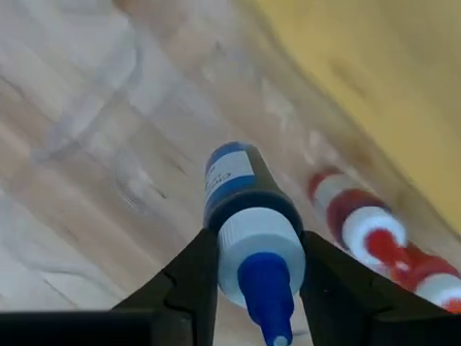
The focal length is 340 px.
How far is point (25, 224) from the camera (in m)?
0.289
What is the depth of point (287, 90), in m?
0.247
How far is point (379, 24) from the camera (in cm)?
23.2
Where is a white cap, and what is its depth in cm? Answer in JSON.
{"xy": [443, 288], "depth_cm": 18.0}
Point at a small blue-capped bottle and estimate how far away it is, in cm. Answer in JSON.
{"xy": [251, 213], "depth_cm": 10.0}
